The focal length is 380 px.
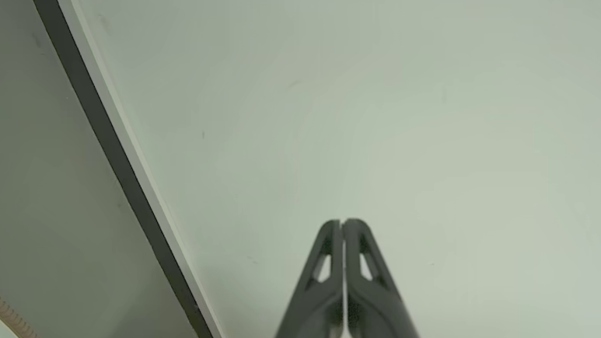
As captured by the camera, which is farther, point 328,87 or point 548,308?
point 548,308

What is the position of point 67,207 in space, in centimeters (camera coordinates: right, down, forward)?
(-37.8, 6.4, 64.1)

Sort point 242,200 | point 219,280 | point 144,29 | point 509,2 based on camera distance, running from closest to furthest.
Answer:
1. point 509,2
2. point 144,29
3. point 242,200
4. point 219,280

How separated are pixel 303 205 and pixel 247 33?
0.32 metres

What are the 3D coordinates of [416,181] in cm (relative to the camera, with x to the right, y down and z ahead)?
(21.1, 2.2, 66.9)

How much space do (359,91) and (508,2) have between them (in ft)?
0.79

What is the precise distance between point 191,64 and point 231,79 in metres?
0.07

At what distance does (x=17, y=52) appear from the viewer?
23.09 inches

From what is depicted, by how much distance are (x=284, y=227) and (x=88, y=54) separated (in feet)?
1.45

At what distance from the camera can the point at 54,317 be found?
23.04 inches

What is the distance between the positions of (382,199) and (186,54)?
0.41 m

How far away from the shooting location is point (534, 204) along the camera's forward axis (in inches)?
25.82

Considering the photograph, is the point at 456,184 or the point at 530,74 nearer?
the point at 530,74

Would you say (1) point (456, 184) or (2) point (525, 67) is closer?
(2) point (525, 67)

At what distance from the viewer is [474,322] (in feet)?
2.68

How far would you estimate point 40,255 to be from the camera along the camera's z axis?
0.58m

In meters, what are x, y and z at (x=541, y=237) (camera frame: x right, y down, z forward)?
(0.470, 0.132, 0.685)

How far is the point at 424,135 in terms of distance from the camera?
2.059 feet

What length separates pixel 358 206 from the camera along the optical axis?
0.71 metres

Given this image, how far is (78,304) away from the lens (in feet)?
2.08

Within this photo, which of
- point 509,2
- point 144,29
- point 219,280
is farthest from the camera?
point 219,280

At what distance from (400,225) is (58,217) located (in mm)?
586

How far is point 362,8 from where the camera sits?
1.812 ft
